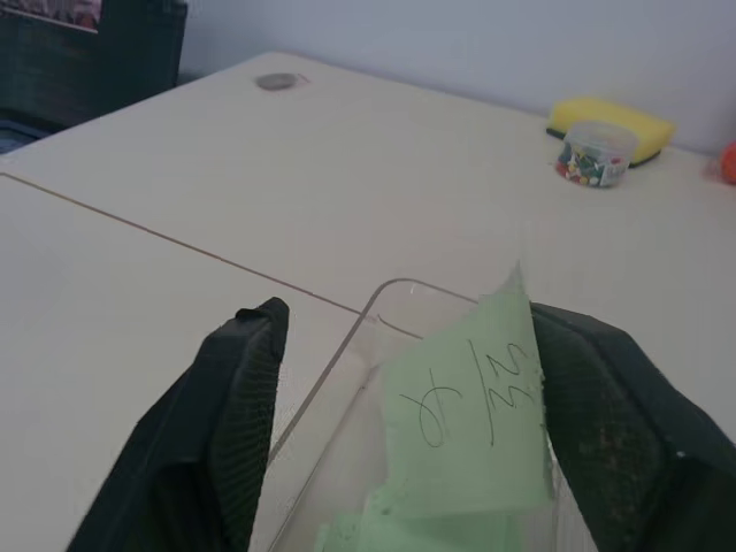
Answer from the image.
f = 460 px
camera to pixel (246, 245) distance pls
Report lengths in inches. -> 12.3 inches.
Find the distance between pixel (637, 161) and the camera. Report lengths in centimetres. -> 45.1 centimetres.
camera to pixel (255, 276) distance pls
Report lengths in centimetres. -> 29.2 centimetres.
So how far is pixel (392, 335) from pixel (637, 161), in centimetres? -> 35.9 centimetres.
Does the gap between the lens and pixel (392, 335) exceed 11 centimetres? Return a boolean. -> True
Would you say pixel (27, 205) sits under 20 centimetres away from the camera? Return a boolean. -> False
